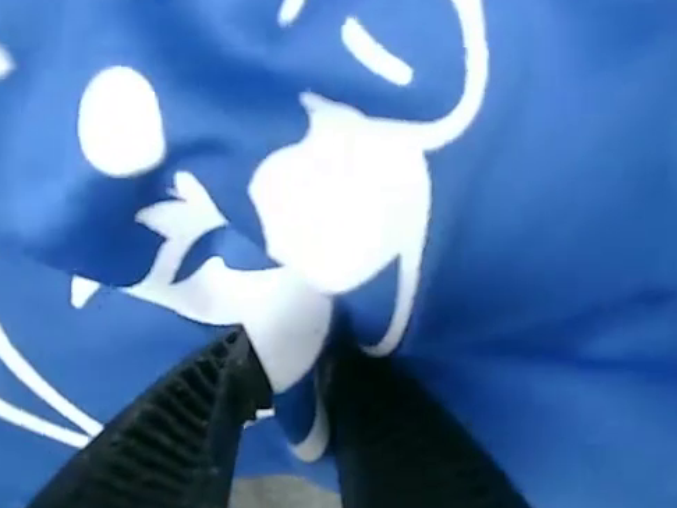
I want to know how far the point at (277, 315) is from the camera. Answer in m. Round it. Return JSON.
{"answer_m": 0.12}
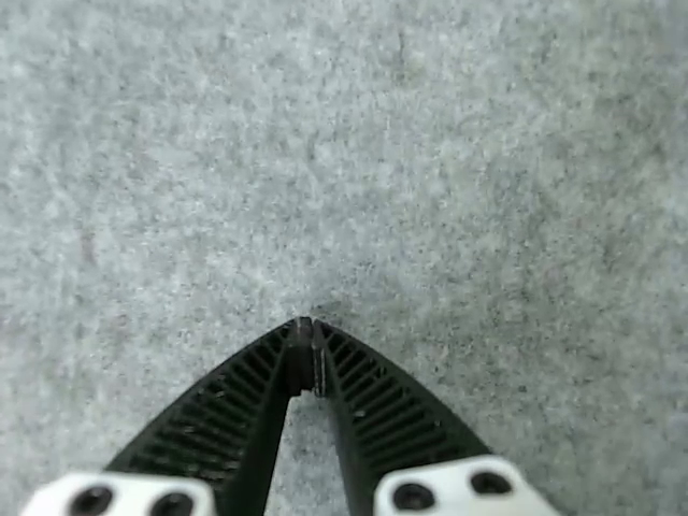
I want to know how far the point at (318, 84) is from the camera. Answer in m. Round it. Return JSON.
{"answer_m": 0.15}
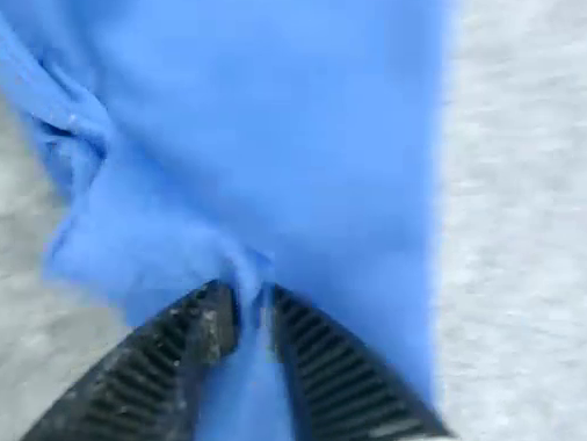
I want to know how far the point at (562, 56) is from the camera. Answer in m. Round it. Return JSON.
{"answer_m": 0.20}
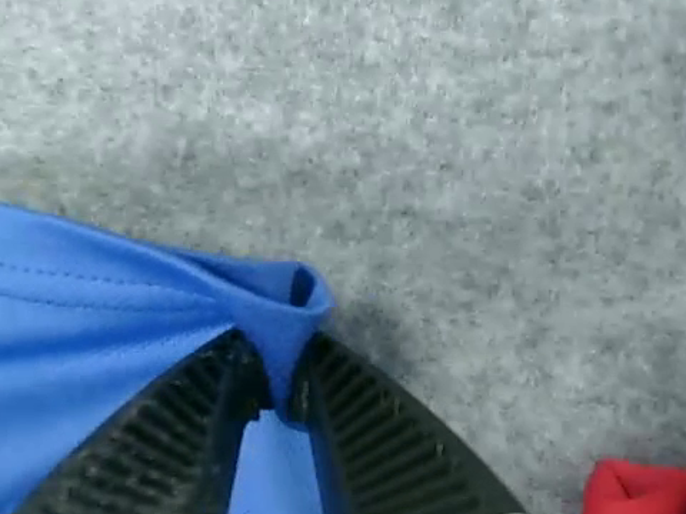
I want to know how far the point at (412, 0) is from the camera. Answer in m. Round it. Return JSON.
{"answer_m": 0.13}
